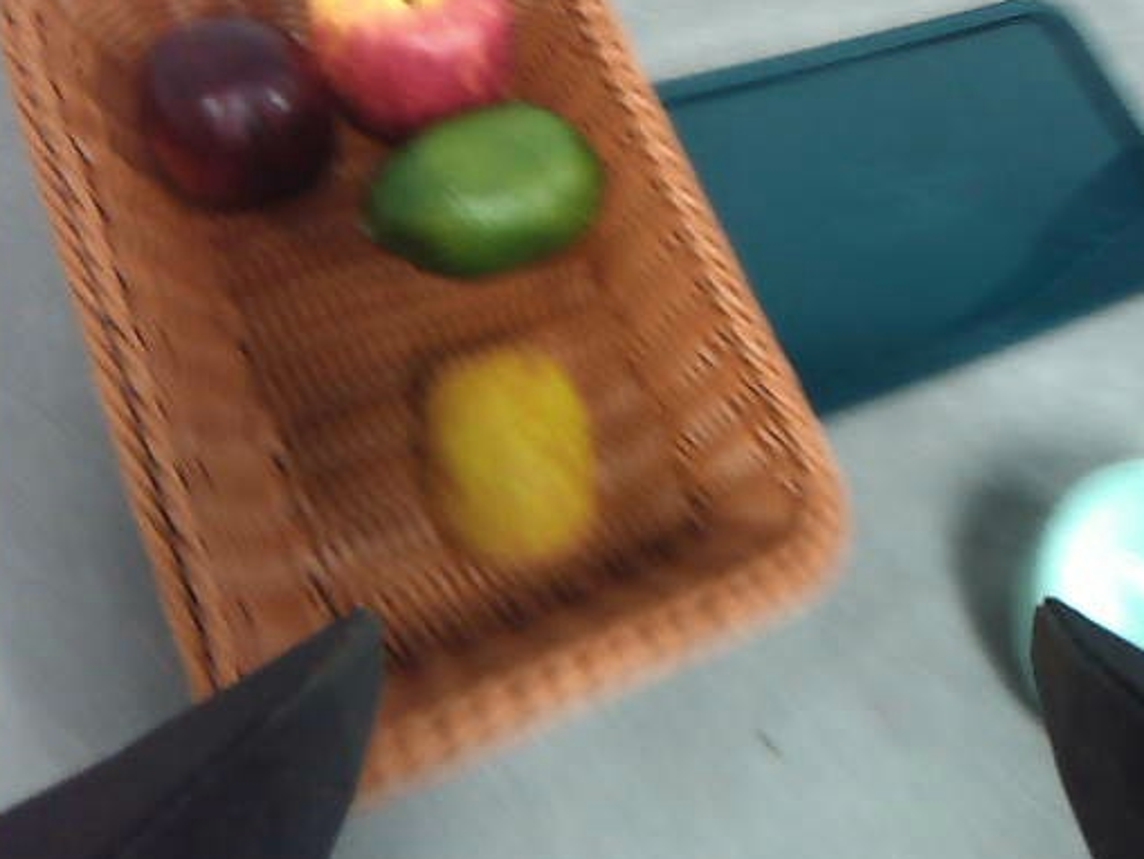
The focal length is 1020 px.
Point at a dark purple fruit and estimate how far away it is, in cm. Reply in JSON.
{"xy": [234, 111], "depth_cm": 32.8}
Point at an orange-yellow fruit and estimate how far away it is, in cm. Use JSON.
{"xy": [513, 453], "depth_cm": 31.4}
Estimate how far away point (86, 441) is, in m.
0.343
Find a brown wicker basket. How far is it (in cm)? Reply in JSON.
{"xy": [740, 421], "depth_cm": 35.0}
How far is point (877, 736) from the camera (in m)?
0.368
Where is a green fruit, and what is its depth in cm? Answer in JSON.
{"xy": [488, 185], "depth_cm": 34.3}
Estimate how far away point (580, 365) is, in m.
0.384
